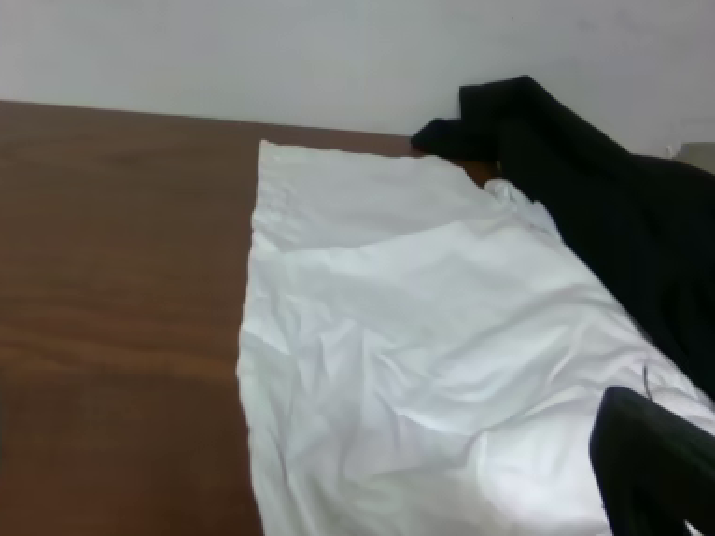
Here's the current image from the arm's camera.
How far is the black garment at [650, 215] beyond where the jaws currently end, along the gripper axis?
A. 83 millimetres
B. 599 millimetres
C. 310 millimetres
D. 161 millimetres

C

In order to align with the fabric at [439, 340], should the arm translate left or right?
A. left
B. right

B

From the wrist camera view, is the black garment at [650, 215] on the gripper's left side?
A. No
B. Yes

A

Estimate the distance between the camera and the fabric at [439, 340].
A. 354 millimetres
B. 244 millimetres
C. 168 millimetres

A

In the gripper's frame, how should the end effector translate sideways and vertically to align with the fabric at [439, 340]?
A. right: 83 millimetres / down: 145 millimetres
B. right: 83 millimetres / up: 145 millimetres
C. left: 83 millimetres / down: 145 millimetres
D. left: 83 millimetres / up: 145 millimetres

A

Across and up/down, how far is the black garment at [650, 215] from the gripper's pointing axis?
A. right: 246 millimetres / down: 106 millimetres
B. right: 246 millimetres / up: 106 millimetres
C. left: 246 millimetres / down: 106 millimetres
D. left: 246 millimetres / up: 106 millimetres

A

